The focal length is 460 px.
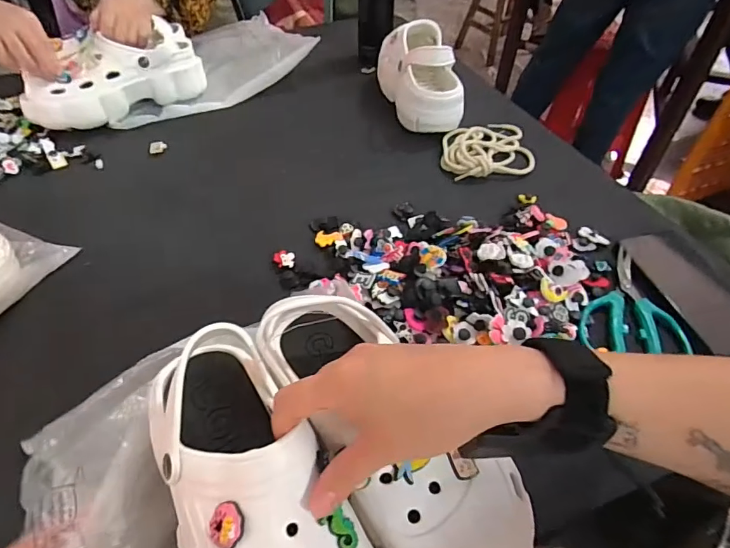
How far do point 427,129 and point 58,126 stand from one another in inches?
21.78

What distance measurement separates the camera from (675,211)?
0.88m

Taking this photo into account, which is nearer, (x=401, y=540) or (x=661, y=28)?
(x=401, y=540)

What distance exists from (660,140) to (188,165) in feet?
5.64

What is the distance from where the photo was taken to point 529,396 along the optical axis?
219 millimetres

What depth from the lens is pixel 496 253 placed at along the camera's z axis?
1.591ft

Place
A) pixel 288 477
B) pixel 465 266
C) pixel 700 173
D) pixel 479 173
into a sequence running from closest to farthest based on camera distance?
1. pixel 288 477
2. pixel 465 266
3. pixel 479 173
4. pixel 700 173

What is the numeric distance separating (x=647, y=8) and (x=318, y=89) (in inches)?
40.19

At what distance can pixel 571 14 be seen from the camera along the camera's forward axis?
1.55 m

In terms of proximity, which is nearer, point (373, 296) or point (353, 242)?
point (373, 296)

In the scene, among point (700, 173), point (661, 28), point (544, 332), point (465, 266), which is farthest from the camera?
point (700, 173)

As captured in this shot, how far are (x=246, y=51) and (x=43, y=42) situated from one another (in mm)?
317

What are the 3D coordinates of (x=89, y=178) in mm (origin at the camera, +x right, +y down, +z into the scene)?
(-391, -136, 638)

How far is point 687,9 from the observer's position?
52.93 inches

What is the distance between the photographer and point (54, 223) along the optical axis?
597mm

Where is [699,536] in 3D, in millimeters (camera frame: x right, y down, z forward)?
(465, 366, 660)

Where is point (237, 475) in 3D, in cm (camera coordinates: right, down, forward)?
(-7.4, 11.7, 26.4)

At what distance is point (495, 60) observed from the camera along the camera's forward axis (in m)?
2.56

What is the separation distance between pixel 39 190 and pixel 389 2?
63.3 cm

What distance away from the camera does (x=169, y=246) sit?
1.814 ft

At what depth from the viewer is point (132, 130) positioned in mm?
697

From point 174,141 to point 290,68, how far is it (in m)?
0.24

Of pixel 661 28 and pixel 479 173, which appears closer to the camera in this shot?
pixel 479 173
